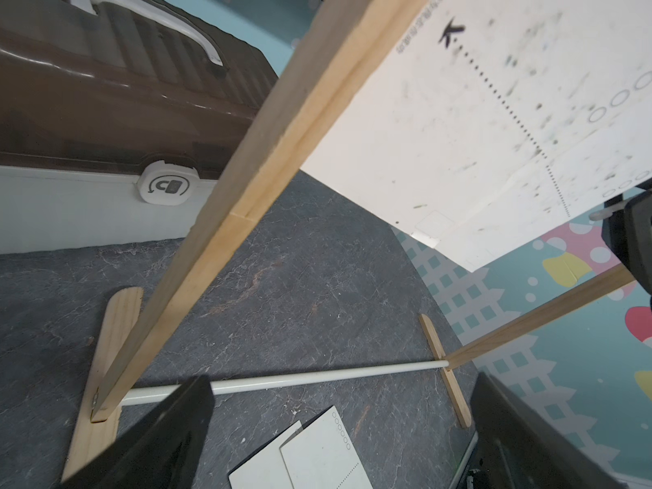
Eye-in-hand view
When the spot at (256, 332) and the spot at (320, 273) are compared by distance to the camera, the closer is the spot at (256, 332).
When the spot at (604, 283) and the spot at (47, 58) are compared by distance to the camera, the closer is the spot at (47, 58).
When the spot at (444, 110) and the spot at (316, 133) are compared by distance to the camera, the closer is the spot at (316, 133).
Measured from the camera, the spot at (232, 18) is 45.2 cm away.
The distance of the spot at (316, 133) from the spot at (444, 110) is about 6.0 cm.
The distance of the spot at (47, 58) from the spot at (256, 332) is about 32.8 cm.
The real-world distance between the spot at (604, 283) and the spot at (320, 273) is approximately 45.6 cm.
